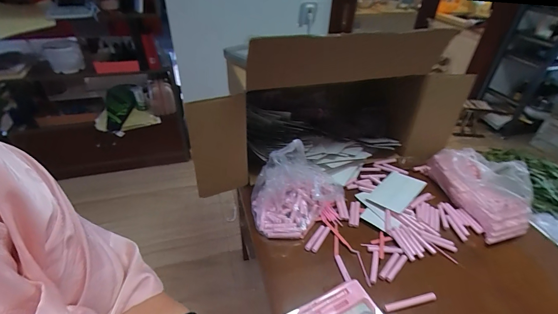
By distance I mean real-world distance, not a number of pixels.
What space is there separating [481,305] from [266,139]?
0.699 m

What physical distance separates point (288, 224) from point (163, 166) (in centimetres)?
188.4

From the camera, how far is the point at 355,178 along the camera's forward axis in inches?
38.54

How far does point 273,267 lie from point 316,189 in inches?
9.19

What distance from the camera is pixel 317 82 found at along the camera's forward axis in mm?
822

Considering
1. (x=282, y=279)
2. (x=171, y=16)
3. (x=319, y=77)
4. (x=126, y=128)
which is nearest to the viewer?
(x=282, y=279)

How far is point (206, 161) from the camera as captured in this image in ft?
2.704

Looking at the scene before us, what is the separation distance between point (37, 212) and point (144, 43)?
2.010 meters

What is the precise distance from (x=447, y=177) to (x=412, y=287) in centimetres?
40.8

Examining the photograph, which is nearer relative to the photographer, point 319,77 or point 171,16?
point 319,77

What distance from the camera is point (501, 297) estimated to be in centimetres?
64.8

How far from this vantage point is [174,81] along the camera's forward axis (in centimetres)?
223.5

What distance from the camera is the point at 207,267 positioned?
1.646 meters

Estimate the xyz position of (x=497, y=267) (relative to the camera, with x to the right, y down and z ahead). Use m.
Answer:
(0.534, 0.269, 0.714)

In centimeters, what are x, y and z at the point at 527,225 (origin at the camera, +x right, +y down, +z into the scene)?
(69.7, 19.1, 82.1)

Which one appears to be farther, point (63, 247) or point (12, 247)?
point (63, 247)

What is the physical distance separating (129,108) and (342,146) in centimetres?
192.8

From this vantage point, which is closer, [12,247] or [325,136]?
[12,247]

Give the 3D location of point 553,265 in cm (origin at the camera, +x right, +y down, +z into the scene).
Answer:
(69.9, 27.7, 74.5)

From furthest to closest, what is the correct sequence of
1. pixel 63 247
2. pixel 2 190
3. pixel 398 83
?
pixel 398 83 > pixel 63 247 > pixel 2 190

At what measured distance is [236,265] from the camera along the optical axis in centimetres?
163.9

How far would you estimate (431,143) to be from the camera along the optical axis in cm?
101.0

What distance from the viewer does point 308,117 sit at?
1015 millimetres
